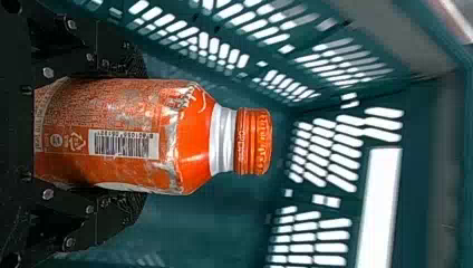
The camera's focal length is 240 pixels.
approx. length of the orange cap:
0.036m
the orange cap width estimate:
0.020m
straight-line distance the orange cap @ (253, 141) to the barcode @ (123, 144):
0.068m
